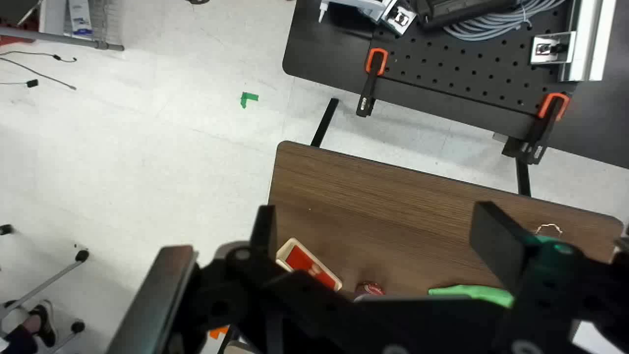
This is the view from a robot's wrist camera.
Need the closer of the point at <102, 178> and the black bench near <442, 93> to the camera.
the black bench near <442, 93>
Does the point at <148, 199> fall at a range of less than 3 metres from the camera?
yes
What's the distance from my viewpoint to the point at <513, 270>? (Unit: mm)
130 millimetres
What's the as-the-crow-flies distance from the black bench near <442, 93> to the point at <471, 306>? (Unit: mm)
531 millimetres
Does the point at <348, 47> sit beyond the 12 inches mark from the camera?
yes
